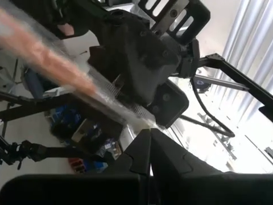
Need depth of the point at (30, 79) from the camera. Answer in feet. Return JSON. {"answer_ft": 8.8}
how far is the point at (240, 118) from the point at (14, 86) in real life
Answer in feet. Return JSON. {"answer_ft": 10.8}
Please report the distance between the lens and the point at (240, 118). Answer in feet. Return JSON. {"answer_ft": 7.6}
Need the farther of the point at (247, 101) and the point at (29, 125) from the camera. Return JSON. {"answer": "point at (29, 125)"}
